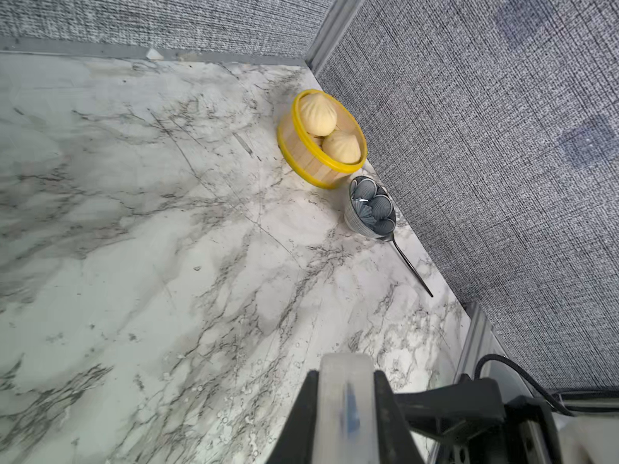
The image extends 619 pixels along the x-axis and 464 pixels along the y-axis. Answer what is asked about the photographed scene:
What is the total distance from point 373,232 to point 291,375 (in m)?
0.234

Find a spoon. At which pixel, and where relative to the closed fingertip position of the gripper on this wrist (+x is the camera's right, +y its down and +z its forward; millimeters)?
[409, 267], offset (209, 21, 448)

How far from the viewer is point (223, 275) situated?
0.328 meters

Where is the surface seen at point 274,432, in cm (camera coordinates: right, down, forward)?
(-3.6, 20.8, 29.0)

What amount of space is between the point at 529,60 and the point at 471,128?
0.428ft

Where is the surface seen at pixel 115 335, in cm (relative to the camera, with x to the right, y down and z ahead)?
(-17.3, 8.8, 25.6)

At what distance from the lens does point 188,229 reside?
327mm

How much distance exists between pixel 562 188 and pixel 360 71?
0.492m

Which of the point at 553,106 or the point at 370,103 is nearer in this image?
the point at 553,106

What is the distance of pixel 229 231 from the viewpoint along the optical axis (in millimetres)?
354

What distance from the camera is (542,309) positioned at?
1.767ft

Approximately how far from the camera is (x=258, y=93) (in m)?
0.489

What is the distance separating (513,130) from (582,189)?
159mm

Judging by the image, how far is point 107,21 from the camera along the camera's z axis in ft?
1.226

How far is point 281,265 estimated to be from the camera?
1.231 feet

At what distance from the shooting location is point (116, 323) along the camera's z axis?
0.853 ft

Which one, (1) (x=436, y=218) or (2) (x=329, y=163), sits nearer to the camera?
(2) (x=329, y=163)

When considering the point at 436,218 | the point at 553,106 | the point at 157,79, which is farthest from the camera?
the point at 436,218
